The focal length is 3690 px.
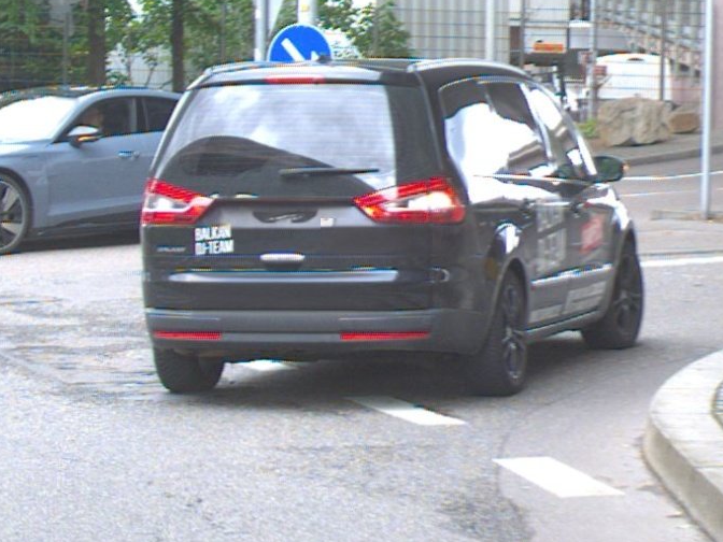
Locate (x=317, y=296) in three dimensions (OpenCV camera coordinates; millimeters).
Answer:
(-210, 123, 17860)

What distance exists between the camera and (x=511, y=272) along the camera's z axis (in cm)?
1785

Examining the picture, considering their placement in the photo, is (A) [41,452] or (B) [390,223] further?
(B) [390,223]

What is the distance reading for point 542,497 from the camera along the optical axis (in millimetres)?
14581

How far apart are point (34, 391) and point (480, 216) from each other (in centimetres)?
283

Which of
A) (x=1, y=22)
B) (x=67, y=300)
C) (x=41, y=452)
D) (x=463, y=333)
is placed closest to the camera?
(x=41, y=452)

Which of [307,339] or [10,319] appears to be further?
[10,319]

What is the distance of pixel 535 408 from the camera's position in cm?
1828

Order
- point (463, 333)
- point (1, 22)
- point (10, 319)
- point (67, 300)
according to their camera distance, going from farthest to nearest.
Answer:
point (1, 22), point (67, 300), point (10, 319), point (463, 333)

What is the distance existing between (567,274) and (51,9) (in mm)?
28929

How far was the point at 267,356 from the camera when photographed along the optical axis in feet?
59.3

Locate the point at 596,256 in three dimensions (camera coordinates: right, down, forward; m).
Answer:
(1.25, -0.08, 19.68)

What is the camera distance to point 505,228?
18.0 meters

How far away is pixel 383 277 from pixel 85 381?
2.78 meters

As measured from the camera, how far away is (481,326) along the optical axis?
17.9 m

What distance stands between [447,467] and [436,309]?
87.3 inches

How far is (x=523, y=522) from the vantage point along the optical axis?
542 inches

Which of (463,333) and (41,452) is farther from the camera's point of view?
(463,333)

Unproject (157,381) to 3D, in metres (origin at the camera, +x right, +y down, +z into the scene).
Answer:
(-1.09, 0.59, 19.81)

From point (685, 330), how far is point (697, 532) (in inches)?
398

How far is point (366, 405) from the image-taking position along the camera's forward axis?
18554 millimetres

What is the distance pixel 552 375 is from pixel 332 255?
1.57m

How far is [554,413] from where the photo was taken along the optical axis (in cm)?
1806
